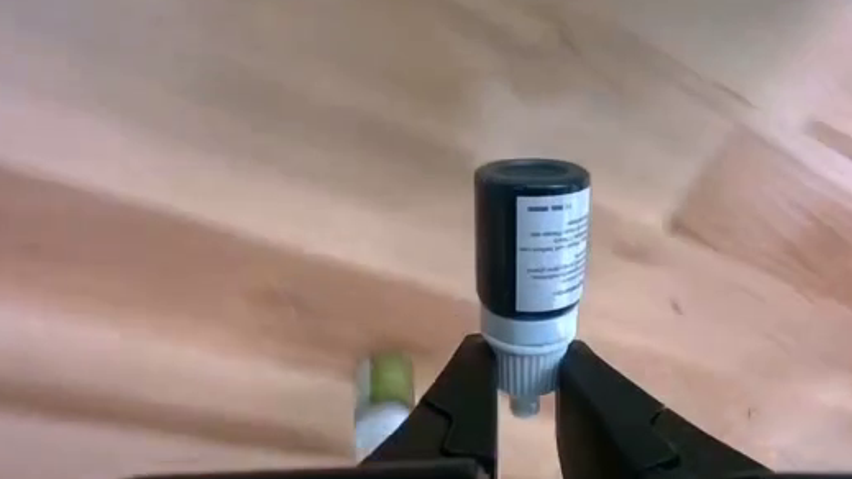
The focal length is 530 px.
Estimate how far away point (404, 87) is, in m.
0.129
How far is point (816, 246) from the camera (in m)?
0.183
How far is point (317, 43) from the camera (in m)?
0.120
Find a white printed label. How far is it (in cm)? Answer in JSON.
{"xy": [550, 215], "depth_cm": 8.3}
